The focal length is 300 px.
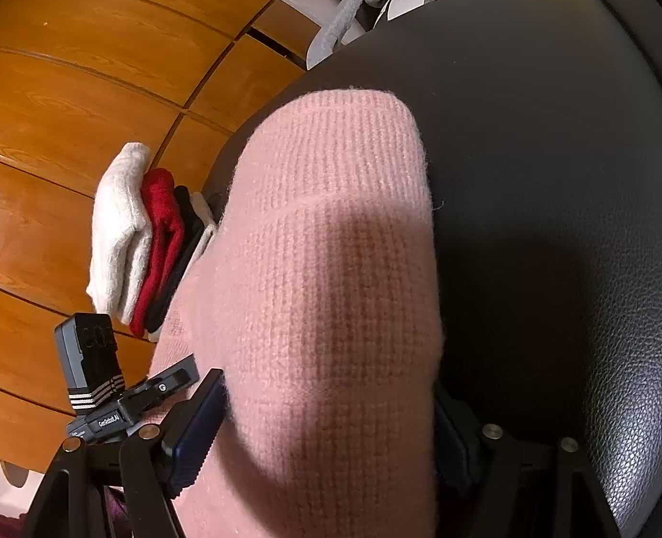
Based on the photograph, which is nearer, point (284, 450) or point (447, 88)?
point (284, 450)

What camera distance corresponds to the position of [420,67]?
0.757 feet

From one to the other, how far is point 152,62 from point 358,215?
100.6 centimetres

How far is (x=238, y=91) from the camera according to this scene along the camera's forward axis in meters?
0.822

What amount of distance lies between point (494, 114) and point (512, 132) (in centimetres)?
2.3

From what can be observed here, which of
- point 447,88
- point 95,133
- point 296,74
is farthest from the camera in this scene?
point 296,74

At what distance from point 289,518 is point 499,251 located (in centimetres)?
15.3

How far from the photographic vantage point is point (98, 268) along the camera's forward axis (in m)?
0.335

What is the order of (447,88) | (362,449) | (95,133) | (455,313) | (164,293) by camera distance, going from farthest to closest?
(95,133) → (164,293) → (447,88) → (455,313) → (362,449)

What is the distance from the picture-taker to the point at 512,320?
0.120 metres

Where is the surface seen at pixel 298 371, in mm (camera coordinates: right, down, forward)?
(-11, 34, 94)

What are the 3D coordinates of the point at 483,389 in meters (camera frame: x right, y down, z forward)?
(0.073, 0.055, 0.118)

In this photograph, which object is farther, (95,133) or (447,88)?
(95,133)

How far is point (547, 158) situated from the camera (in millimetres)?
124

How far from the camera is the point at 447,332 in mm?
144

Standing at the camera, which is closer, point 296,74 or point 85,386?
point 85,386

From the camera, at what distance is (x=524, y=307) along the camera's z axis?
0.117 meters

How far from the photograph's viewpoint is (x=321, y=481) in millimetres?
79

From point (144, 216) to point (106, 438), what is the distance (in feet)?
0.960

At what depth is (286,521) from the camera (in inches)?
3.04

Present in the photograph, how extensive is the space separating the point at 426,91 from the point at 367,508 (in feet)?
0.927

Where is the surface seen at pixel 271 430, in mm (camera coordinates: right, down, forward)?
(-20, 56, 91)

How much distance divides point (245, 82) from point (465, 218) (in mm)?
974
